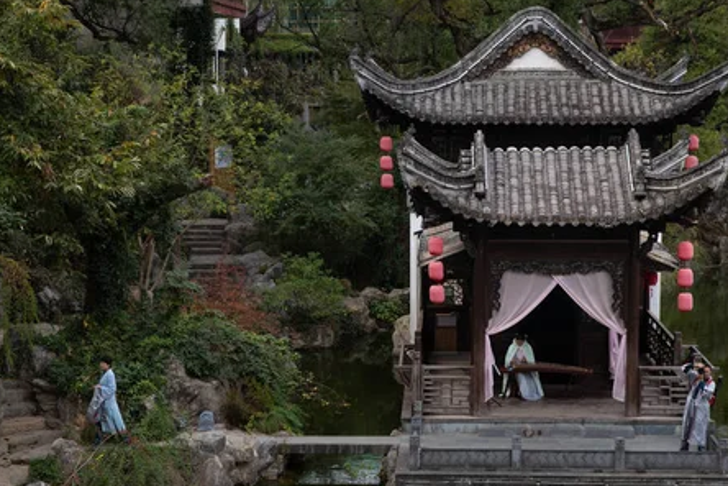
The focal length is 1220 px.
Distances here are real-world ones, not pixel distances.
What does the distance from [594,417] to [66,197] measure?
23.3ft

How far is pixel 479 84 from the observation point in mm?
18551

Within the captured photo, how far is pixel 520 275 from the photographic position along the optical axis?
51.4ft

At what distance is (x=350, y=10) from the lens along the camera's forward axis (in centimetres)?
3128

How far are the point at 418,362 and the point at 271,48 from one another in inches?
1038

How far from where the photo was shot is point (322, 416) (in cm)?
1962

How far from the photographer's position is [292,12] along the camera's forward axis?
36425 millimetres

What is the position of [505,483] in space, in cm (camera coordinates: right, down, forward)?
(166, 282, 1425)

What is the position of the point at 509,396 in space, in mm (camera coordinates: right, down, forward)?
(1990, 2103, 16662)

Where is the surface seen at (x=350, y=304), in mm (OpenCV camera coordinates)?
(-297, 1315, 26092)

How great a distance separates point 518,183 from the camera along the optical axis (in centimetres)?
1566

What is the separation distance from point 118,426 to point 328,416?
5.66 meters

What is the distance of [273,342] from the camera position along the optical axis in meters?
18.6

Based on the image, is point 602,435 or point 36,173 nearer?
point 36,173

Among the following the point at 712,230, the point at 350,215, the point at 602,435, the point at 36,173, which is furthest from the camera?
the point at 712,230

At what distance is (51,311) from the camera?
19.6 metres

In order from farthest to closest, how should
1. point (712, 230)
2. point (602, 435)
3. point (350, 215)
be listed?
1. point (712, 230)
2. point (350, 215)
3. point (602, 435)

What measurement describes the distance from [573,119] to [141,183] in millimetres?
6299

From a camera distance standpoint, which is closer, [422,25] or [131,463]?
[131,463]

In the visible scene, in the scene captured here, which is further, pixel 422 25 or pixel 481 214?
pixel 422 25

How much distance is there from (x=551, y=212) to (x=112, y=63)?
28.6 feet

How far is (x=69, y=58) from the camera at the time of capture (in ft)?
49.8

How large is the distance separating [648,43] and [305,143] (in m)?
14.0
